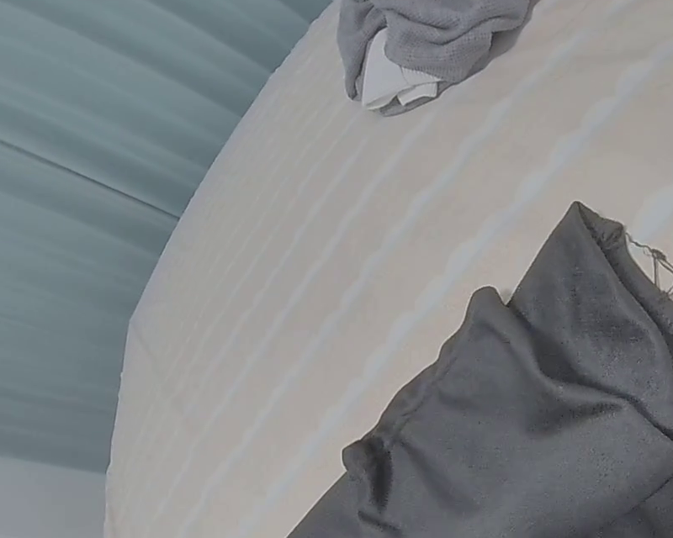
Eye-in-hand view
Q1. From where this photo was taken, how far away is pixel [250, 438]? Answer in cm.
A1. 39.6 cm, roughly.

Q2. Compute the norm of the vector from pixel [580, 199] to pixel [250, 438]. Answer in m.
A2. Roughly 0.339 m in a straight line.

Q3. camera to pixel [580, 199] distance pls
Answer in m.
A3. 0.207 m.

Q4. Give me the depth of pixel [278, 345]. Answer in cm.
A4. 41.9 cm or so.

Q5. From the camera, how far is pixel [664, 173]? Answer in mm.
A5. Roughly 173 mm from the viewpoint.

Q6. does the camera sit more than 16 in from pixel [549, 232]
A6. No

